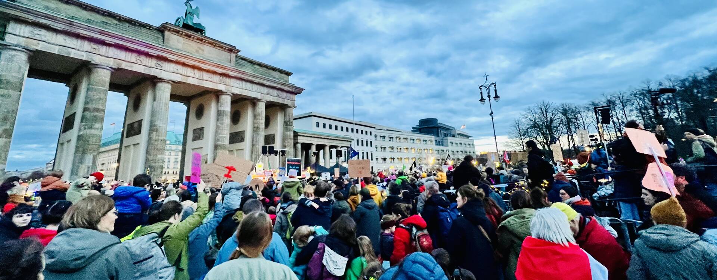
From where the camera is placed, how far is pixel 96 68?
904 inches

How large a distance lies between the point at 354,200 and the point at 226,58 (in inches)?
1262

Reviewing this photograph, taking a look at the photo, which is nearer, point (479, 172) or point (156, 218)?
point (156, 218)

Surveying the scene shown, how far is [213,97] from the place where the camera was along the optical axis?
31.4 m

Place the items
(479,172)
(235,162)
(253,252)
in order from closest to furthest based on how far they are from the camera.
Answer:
1. (253,252)
2. (479,172)
3. (235,162)

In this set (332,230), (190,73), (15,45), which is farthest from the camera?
(190,73)

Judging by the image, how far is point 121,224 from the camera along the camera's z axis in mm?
5031

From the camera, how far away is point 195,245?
4125mm

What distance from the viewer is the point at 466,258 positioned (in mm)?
3561

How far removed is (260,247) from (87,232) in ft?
4.57

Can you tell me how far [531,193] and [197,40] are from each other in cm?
3501

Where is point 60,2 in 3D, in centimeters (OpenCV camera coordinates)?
(-2367, -1089, 2261)

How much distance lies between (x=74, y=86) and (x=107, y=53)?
6.10 m

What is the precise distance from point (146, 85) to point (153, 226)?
1220 inches

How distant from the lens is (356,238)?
3639 mm

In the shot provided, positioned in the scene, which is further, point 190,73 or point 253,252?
point 190,73

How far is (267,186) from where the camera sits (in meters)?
10.0

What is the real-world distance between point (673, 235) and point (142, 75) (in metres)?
33.4

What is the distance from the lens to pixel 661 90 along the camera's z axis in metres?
11.0

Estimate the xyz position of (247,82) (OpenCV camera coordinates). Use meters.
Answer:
(-12.85, -6.65, 32.84)

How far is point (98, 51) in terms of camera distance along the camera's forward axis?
76.2ft

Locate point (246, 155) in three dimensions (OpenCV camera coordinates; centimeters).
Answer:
(-1290, 178, 3275)

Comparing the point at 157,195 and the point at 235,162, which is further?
the point at 235,162
